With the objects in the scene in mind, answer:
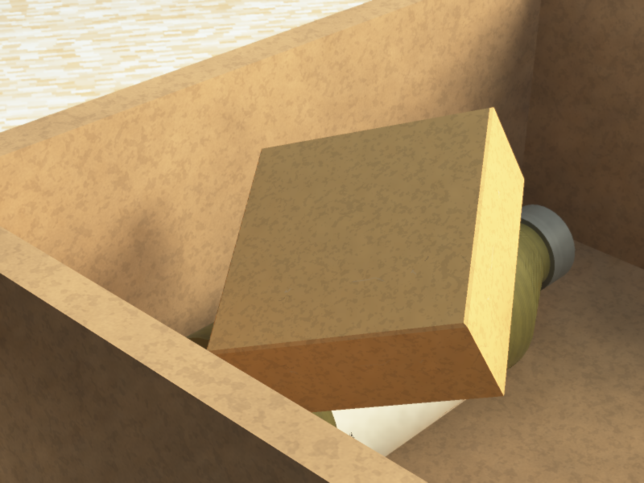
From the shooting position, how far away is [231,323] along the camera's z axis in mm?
330

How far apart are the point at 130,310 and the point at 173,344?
0.054ft

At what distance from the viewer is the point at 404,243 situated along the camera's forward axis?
0.324 meters

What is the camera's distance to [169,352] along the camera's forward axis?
0.868ft

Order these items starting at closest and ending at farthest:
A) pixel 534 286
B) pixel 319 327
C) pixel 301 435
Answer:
pixel 301 435 < pixel 319 327 < pixel 534 286

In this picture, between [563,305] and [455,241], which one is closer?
[455,241]

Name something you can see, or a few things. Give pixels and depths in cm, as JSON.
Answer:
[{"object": "box", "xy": [377, 266], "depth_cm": 32.2}]

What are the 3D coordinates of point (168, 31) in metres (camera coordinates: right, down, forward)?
(-0.290, -0.397, 2.429)

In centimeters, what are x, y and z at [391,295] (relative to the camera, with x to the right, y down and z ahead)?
(1.7, 1.3, 31.4)

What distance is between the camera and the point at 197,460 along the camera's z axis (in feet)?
0.852

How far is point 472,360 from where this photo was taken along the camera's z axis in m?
0.309

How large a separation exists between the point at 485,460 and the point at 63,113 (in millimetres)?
175

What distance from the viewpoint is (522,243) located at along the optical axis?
443mm

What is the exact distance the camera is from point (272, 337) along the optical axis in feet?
1.052

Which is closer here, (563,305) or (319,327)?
(319,327)

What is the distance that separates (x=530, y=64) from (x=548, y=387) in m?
0.143

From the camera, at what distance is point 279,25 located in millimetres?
2471
